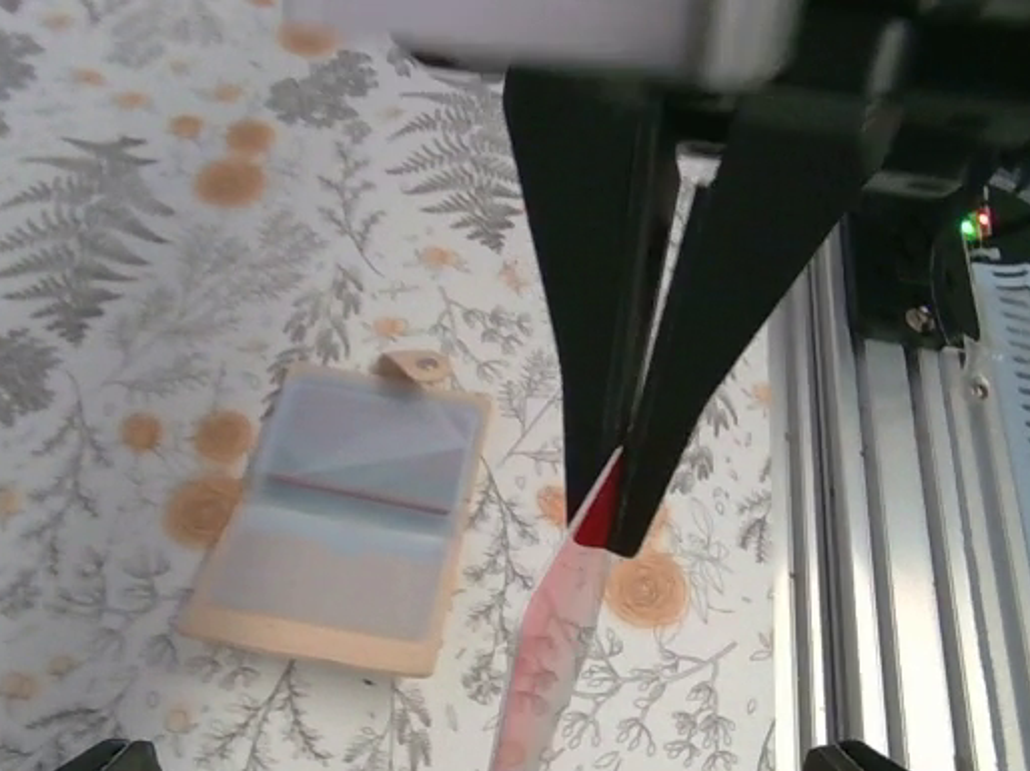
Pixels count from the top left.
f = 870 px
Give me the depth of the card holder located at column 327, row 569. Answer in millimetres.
382 millimetres
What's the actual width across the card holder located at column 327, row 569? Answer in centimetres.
10.1 centimetres
